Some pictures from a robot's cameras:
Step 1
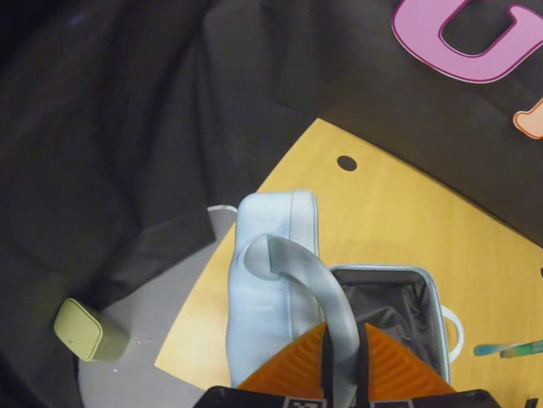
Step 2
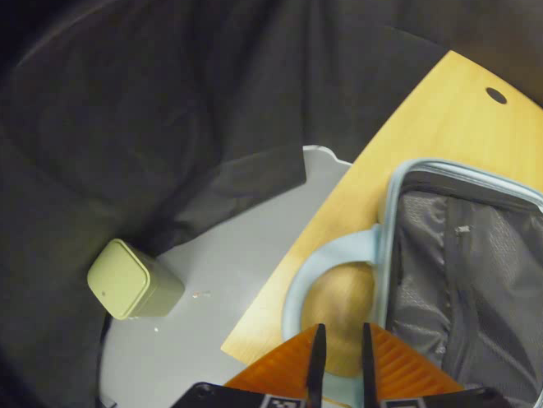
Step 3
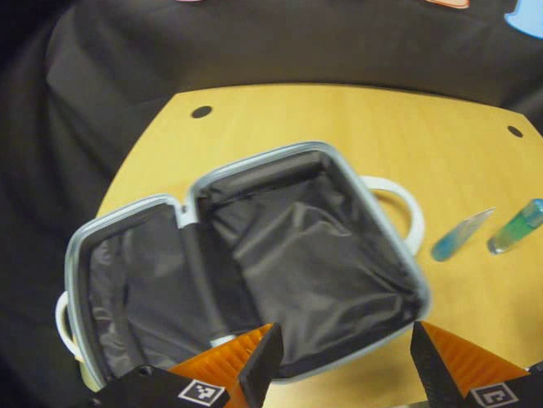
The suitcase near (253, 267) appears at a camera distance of 33 cm.
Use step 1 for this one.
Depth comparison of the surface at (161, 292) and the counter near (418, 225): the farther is the surface at (161, 292).
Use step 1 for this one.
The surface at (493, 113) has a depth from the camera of 41 cm.
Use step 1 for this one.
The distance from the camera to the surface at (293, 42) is 53 cm.
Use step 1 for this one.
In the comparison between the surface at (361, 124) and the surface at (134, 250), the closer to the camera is the surface at (361, 124).
